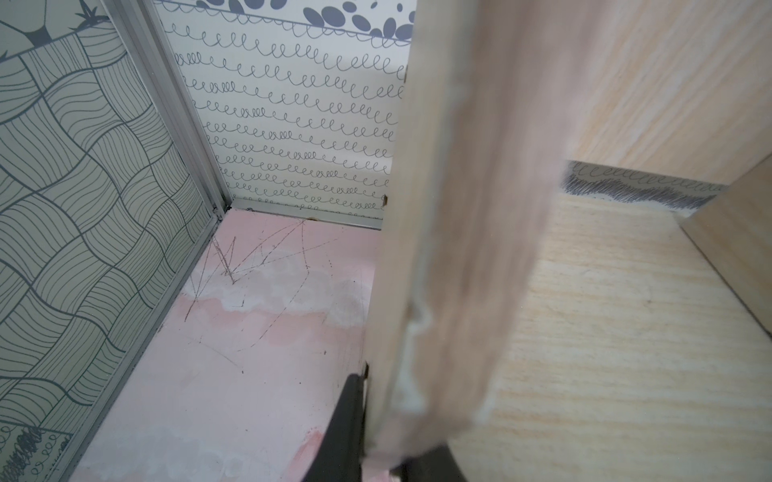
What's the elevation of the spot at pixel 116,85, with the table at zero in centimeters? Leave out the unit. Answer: 19.8
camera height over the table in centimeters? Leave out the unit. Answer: 35.7
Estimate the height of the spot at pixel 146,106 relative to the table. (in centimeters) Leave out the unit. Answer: 16.4
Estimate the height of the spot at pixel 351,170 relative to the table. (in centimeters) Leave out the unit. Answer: 8.0
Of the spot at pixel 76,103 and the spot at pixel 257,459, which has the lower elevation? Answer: spot at pixel 257,459
